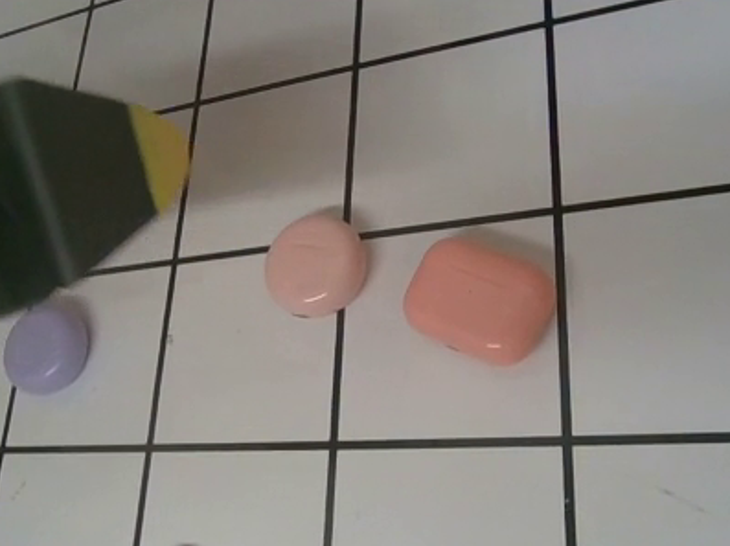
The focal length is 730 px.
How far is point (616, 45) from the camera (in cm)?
32.7
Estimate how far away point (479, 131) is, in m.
0.34
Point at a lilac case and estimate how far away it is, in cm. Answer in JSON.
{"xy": [48, 346], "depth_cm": 38.3}
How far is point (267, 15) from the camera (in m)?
0.42
